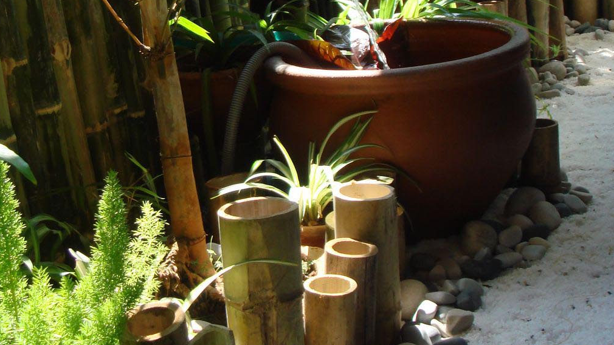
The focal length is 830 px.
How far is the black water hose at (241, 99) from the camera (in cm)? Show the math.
Edge pixels: (302, 52), (221, 172)
Physical size ≈ 37.1 cm
Apparent size = sqrt((302 - 221)^2 + (172 - 52)^2) = 145 px
Depth = focal length * physical size / apparent size = 830 * 37.1 / 145 = 212.4 cm
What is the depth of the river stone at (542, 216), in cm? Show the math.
Edge pixels: (535, 202), (554, 230)
Physical size ≈ 9.0 cm
Apparent size = sqrt((554 - 535)^2 + (230 - 202)^2) = 34 px
Depth = focal length * physical size / apparent size = 830 * 9.0 / 34 = 219.7 cm
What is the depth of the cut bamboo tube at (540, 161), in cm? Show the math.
Edge pixels: (548, 118), (539, 190)
Physical size ≈ 20.3 cm
Apparent size = sqrt((548 - 539)^2 + (190 - 118)^2) = 73 px
Depth = focal length * physical size / apparent size = 830 * 20.3 / 73 = 230.8 cm
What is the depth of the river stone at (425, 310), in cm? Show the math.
Edge pixels: (429, 299), (417, 323)
Physical size ≈ 5.7 cm
Apparent size = sqrt((429 - 417)^2 + (323 - 299)^2) = 27 px
Depth = focal length * physical size / apparent size = 830 * 5.7 / 27 = 175.2 cm
